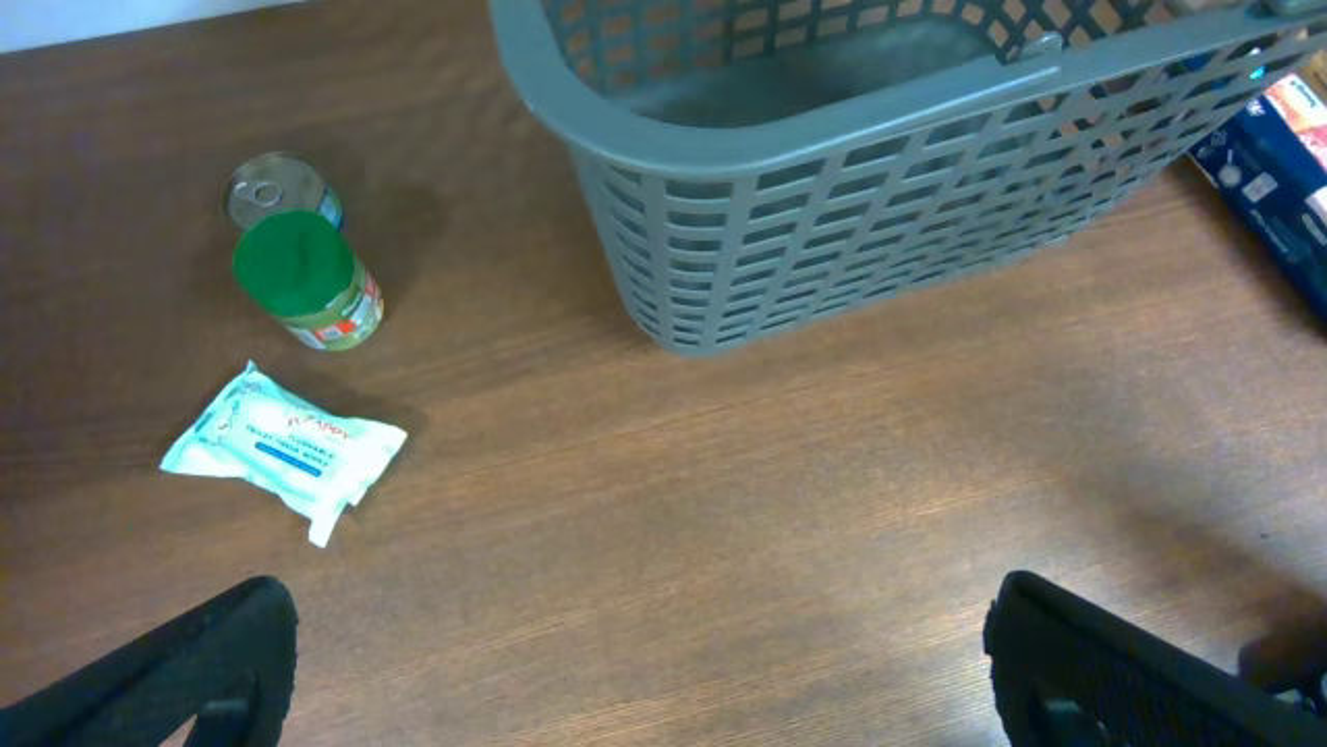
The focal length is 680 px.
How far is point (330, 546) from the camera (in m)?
0.432
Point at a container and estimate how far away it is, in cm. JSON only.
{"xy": [301, 272], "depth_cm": 41.5}
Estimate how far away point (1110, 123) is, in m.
0.309
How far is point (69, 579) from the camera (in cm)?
42.2
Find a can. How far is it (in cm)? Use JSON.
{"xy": [278, 185], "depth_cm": 49.4}
